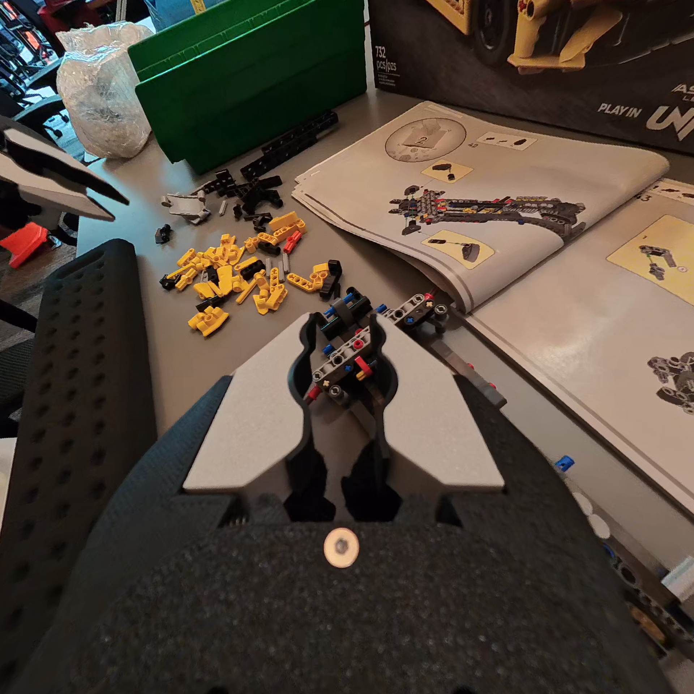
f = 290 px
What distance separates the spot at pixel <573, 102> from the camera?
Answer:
25.6 cm
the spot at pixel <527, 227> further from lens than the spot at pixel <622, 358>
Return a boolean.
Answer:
True
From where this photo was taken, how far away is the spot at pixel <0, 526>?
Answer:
19.4 cm
